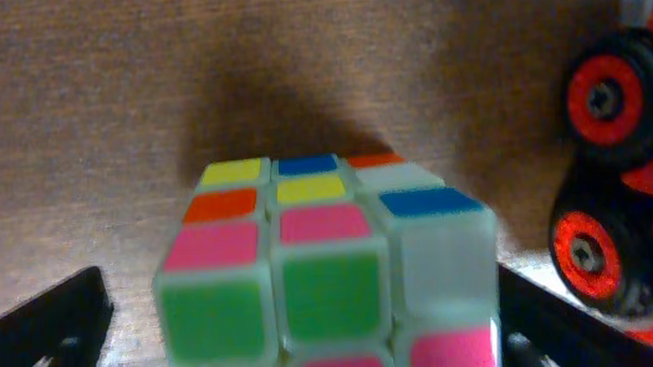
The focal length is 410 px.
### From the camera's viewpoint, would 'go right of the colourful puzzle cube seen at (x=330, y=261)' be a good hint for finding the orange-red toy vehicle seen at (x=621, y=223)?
yes

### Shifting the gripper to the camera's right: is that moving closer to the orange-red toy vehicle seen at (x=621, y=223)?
yes

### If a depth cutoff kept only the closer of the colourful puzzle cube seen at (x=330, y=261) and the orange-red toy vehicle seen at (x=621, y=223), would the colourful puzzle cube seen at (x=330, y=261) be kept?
yes

